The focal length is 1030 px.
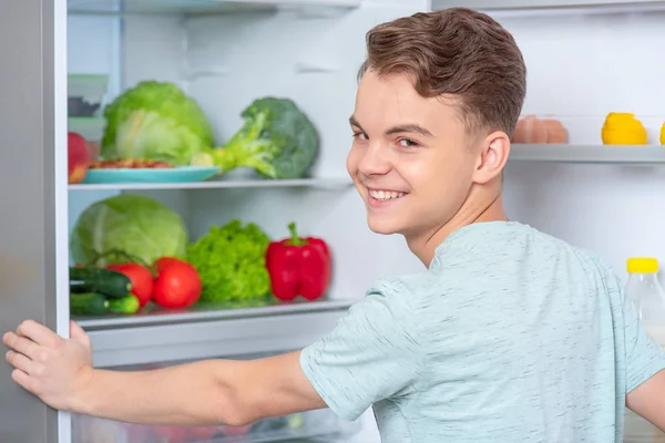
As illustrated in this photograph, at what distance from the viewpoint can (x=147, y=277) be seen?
2.23 meters

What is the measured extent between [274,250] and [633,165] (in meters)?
0.86

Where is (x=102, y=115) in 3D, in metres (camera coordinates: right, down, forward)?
(-0.52, -0.24, 2.33)

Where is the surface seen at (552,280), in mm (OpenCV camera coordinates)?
(282, 76, 1318)

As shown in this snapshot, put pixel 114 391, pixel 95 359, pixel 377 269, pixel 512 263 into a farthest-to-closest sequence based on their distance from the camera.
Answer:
1. pixel 377 269
2. pixel 95 359
3. pixel 114 391
4. pixel 512 263

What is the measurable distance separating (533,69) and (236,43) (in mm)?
799

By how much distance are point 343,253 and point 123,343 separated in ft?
2.11

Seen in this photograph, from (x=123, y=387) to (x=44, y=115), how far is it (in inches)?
19.4

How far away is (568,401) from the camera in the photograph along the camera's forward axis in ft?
4.34

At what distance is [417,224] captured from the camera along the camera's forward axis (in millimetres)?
1400

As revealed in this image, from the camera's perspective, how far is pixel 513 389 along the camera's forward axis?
49.8 inches

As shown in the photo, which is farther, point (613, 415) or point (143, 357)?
point (143, 357)

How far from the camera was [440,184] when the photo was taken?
1.37 m

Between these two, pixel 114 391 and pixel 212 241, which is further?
pixel 212 241

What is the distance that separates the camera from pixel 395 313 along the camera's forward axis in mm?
1240

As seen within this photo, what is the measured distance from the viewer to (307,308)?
2.32 m

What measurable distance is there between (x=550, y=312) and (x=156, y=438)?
117 centimetres

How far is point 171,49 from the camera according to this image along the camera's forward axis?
2668mm

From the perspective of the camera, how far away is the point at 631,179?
6.93ft

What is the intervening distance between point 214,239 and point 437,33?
1.17 meters

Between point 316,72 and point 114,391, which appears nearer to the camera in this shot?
point 114,391

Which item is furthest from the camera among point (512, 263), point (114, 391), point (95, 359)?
point (95, 359)

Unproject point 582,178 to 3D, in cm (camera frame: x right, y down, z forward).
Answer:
(53, -9, 216)
